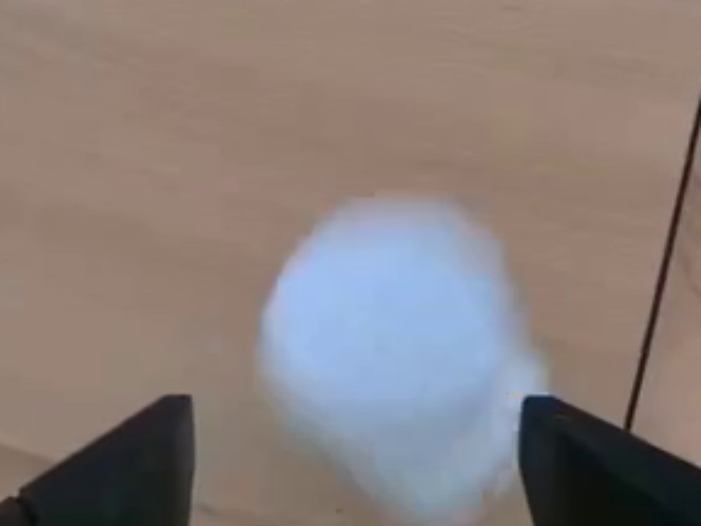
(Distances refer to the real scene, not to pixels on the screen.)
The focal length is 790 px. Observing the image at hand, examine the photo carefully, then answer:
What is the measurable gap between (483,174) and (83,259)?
0.114 meters

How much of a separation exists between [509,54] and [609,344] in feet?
0.276

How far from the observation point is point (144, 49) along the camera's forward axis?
228 millimetres

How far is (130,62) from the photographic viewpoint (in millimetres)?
228

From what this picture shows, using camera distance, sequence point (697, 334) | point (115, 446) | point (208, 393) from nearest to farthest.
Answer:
point (115, 446), point (208, 393), point (697, 334)

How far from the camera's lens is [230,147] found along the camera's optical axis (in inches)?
8.78

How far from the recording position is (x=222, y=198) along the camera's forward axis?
0.221 meters

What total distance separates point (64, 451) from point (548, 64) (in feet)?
0.563

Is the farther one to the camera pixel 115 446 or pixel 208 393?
pixel 208 393

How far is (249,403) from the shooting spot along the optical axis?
8.32 inches

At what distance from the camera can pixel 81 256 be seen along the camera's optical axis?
21.9 centimetres

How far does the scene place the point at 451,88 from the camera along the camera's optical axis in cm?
22.5

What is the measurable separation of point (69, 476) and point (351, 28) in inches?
6.99

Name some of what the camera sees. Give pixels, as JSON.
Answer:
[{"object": "white-bodied bottle", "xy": [400, 354]}]

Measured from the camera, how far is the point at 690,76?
0.225 metres

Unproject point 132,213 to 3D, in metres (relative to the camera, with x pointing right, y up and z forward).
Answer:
(-0.062, 0.014, 0.220)

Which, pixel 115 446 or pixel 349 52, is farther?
pixel 349 52

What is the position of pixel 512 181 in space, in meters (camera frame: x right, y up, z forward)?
(0.044, 0.022, 0.221)
